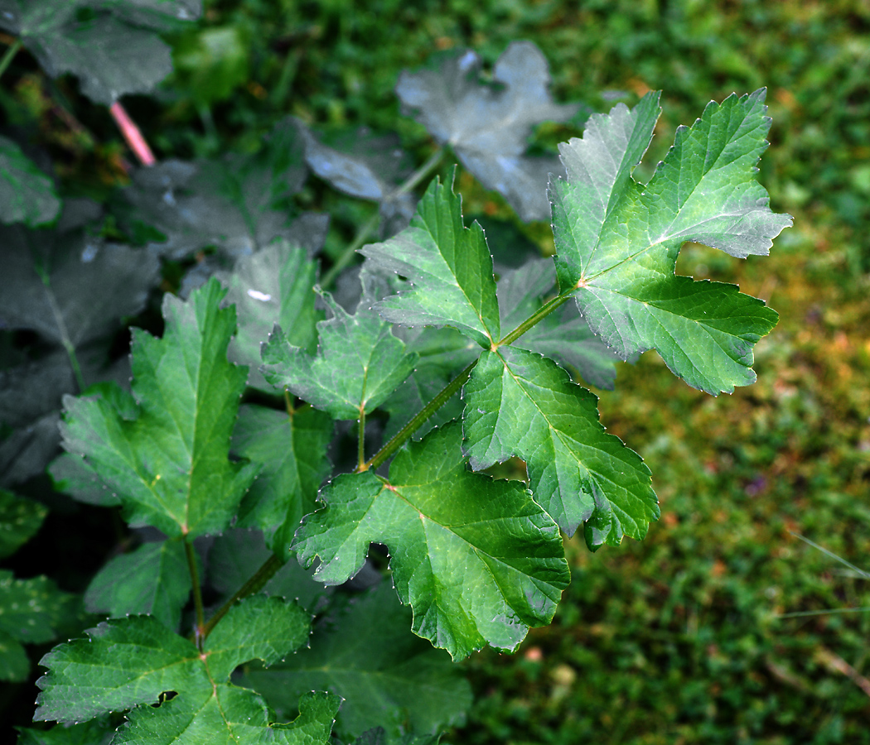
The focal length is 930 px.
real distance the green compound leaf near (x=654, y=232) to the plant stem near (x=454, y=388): 3.2 inches
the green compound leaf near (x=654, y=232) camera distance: 11.8 inches
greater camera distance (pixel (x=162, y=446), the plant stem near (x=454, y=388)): pixel (x=162, y=446)
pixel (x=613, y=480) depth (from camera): 11.5 inches
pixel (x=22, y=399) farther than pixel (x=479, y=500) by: 5.7 inches
